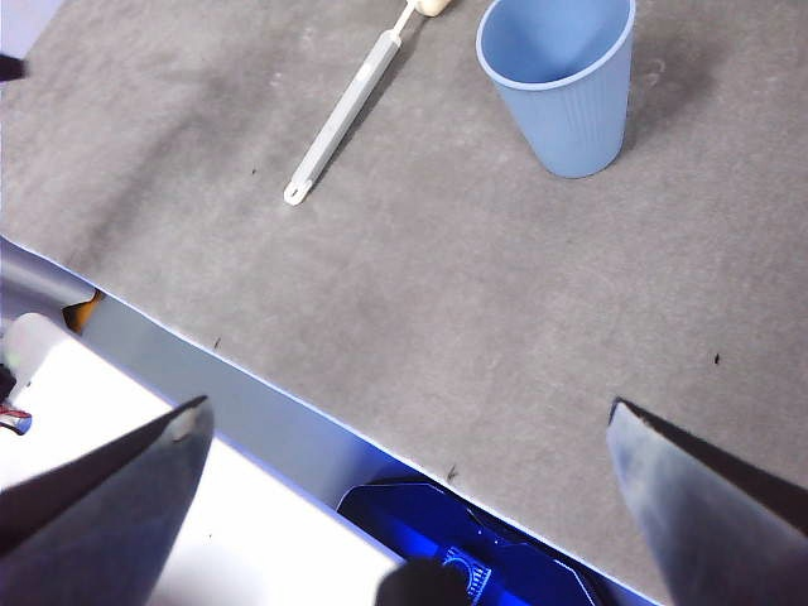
**Sideways adjustment for the cup?
A: 88 mm right
B: 88 mm left**
A: 88 mm right

**what depth is the cup at
A: 358 mm
B: 163 mm**
A: 358 mm

